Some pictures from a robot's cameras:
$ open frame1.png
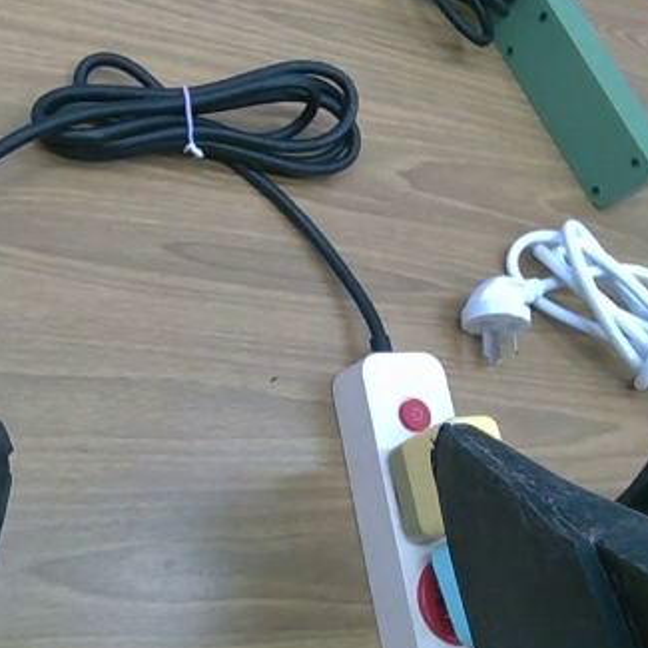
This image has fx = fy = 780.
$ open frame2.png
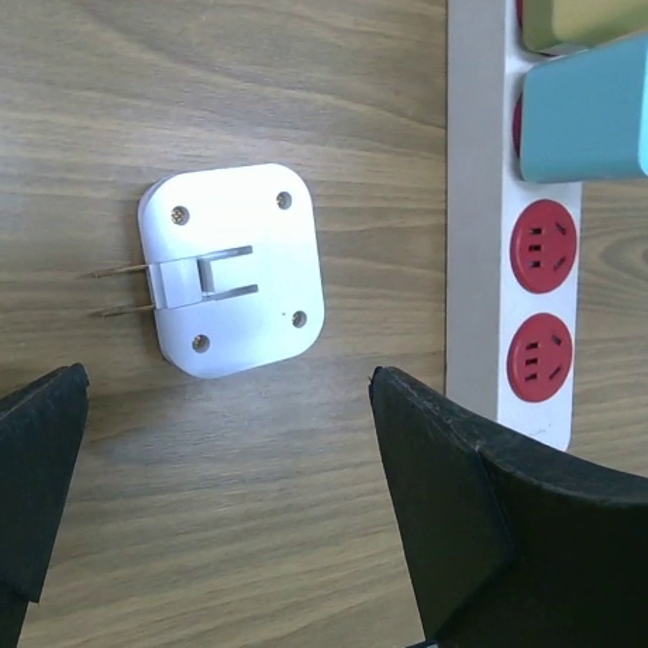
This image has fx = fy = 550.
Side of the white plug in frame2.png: left.
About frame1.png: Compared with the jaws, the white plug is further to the right in the image.
